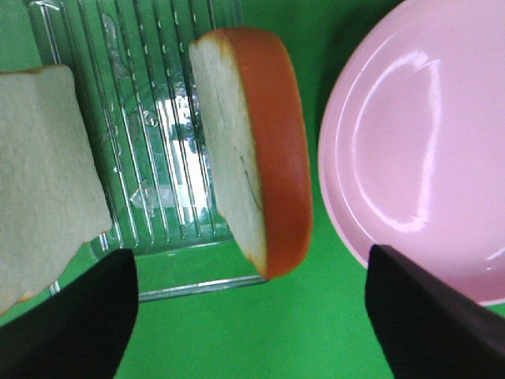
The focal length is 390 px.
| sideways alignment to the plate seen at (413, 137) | 11 cm to the right |
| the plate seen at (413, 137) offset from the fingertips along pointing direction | 15 cm |
